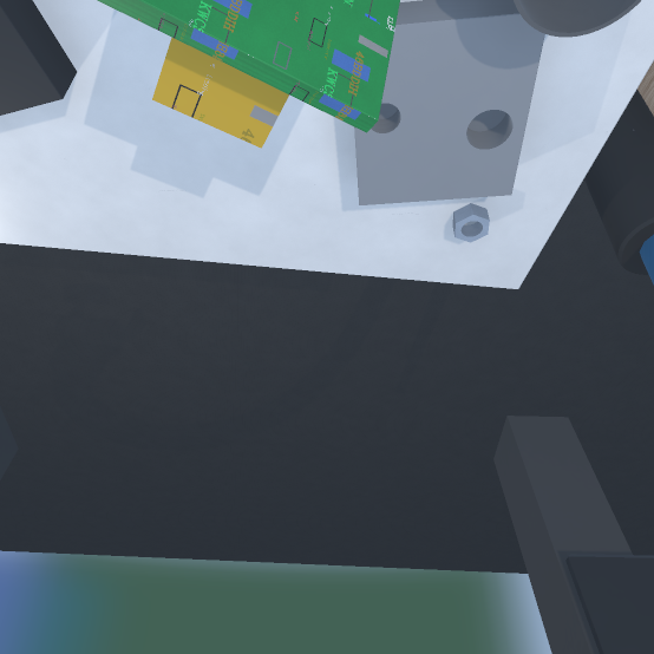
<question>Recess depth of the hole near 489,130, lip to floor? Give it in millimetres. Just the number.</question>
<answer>25</answer>
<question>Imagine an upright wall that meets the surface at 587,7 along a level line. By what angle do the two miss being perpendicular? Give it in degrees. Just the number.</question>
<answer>89</answer>
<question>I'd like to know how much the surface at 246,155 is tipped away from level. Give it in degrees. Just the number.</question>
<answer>0</answer>
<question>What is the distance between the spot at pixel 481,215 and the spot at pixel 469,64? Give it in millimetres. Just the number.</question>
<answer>165</answer>
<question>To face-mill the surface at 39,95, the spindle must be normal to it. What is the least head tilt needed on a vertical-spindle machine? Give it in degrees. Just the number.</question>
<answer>0</answer>
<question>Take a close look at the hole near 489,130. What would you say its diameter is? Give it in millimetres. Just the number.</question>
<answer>36</answer>
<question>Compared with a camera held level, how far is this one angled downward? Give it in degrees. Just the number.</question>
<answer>38</answer>
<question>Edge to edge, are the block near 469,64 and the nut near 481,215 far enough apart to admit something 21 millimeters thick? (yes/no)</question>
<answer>Yes.</answer>
